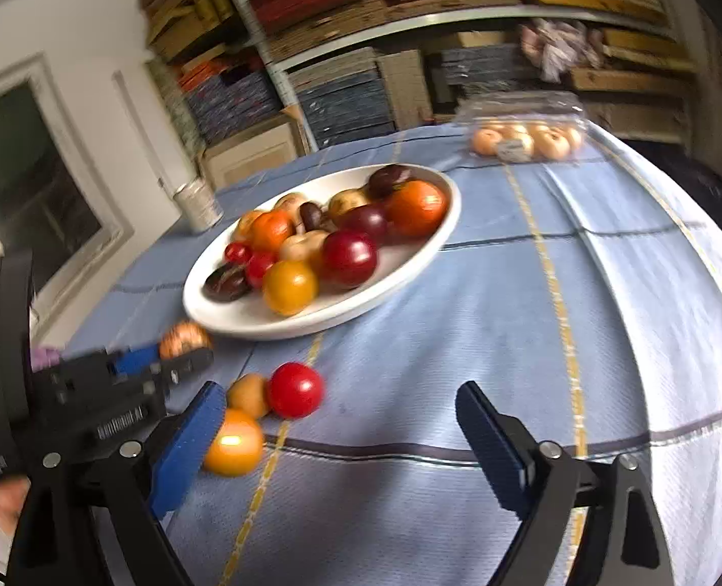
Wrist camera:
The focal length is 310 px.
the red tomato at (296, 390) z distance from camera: 15.5 cm
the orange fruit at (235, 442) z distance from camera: 13.6 cm
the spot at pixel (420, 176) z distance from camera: 28.8 cm
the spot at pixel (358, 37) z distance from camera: 94.0 cm
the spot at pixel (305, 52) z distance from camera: 102.0 cm
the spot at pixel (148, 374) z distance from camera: 14.1 cm
